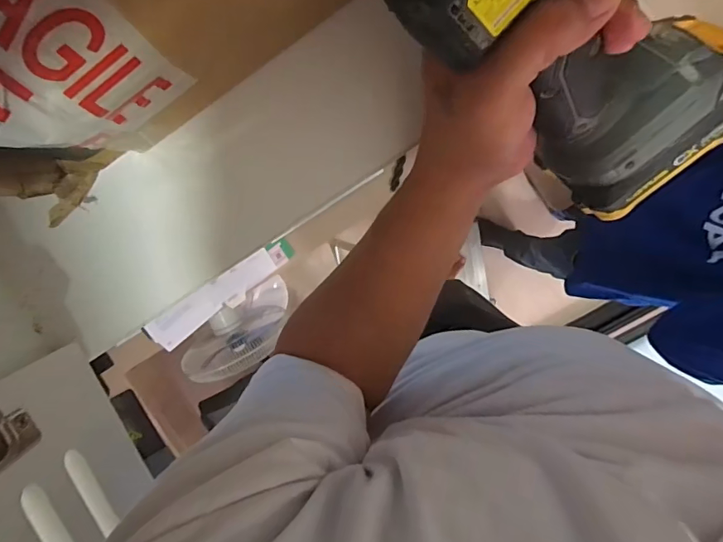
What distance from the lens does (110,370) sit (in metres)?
1.305

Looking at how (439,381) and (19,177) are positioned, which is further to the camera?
(439,381)

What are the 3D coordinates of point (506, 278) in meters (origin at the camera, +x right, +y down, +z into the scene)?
(0.619, 0.031, 2.095)

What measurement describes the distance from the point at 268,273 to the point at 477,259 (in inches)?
34.40

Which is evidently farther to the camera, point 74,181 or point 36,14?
point 74,181

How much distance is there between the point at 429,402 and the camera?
0.384 metres

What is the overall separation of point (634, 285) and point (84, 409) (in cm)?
102.1

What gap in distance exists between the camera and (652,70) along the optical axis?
0.264 meters

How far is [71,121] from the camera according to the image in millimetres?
193

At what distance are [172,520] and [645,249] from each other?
1015 millimetres

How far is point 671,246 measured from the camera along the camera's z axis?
920 millimetres

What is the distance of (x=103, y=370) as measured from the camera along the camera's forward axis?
50.29 inches

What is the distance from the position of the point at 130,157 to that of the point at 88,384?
159mm

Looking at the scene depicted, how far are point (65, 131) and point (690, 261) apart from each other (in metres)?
0.993

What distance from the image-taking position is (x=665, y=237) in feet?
3.041

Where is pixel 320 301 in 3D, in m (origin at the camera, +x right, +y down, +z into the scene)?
(-0.035, 0.024, 0.372)

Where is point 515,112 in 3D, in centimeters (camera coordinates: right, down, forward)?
(7.0, -7.4, 21.9)

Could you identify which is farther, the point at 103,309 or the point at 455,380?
the point at 455,380

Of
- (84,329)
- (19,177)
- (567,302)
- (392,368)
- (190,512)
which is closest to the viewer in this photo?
(190,512)

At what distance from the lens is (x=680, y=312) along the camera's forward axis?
2.995ft

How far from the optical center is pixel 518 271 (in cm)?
207.0

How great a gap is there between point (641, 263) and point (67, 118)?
1043 millimetres

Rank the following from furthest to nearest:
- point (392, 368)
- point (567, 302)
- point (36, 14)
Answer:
point (567, 302) → point (392, 368) → point (36, 14)
